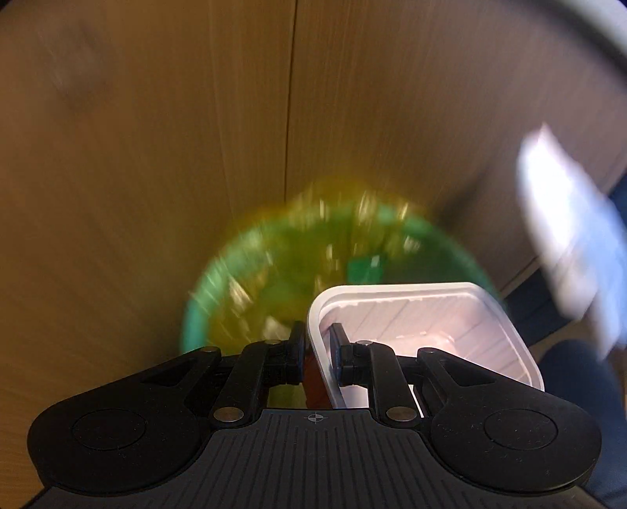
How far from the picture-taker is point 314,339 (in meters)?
0.122

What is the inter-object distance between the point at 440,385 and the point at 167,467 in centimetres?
6.8

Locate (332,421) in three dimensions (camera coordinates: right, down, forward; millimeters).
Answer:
(4, 37, 58)

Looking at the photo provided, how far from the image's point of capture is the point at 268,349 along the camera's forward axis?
0.310 feet

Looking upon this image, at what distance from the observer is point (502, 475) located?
0.036 meters

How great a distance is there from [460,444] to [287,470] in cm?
3.6

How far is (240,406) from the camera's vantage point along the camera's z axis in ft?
0.204

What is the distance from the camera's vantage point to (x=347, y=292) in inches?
5.58

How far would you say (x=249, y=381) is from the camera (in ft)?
0.237

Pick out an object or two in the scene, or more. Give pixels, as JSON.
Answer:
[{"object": "yellow bag", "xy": [298, 274]}, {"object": "white plastic food tray", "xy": [423, 325]}]

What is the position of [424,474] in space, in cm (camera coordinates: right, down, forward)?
(2.1, 4.1, 4.1)

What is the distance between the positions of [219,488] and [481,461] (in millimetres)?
52

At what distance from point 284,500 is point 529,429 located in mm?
56

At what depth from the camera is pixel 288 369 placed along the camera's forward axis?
3.76 inches

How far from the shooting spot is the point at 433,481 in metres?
0.040
